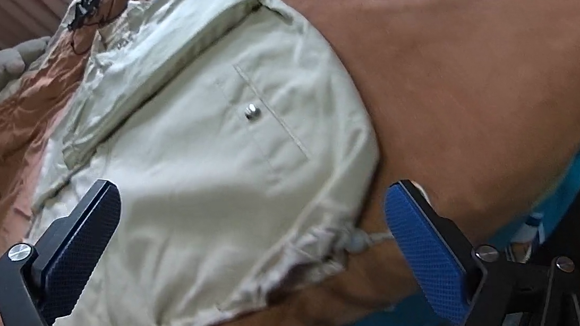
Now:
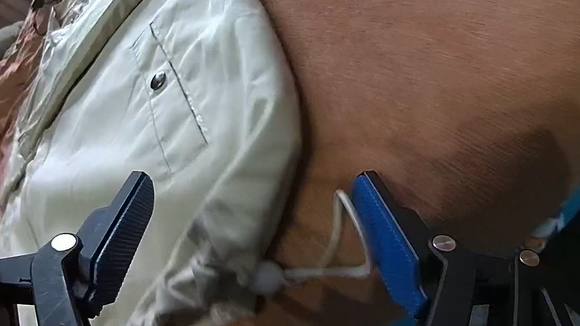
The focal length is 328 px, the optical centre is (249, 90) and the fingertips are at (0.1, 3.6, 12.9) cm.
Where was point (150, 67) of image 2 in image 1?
[240, 101]
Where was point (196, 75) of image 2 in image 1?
[291, 111]
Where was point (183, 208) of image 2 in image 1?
[295, 201]
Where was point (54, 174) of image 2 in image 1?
[137, 183]
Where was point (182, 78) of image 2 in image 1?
[277, 113]
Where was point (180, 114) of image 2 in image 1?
[281, 138]
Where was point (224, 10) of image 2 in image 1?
[318, 67]
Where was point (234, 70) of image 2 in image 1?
[329, 110]
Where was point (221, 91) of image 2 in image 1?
[317, 123]
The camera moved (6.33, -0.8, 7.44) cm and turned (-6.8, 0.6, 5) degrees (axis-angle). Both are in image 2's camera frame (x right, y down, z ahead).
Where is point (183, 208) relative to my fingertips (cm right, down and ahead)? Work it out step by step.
Match in image 1: (295, 201)
Lens distortion: small
Corrected for the turn = (295, 201) rotated by (6.8, -0.6, -5) degrees = (298, 155)
Shift in x = 298 - 183 = 115 px
Pixels from centre = 298 - 249 = 49 px
Depth = (focal length × move right - pixels from centre × move ahead) / shift = (328 × 6.33 - 49 × 7.44) / 115 = (2076.24 - 364.56) / 115 = 1711.68 / 115 = 14.9 cm
Right of the camera ≈ -3.2 cm
Down from the camera ≈ 5.7 cm
Offset = (right, down, depth) - fingertips = (-3.2, 5.7, 14.9) - (0.1, 3.6, 12.9) = (-3.3, 2.1, 2.0) cm
Between the fingers? no
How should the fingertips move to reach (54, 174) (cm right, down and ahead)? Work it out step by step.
Match in image 1: (137, 183)
Lens distortion: too large to triangulate
Depth by eye ≈ 25.5 cm
Right of the camera ≈ -17.9 cm
Down from the camera ≈ 7.7 cm
Offset = (right, down, depth) - fingertips = (-17.9, 7.7, 25.5) - (0.1, 3.6, 12.9) = (-18.0, 4.1, 12.6) cm
Between the fingers? no
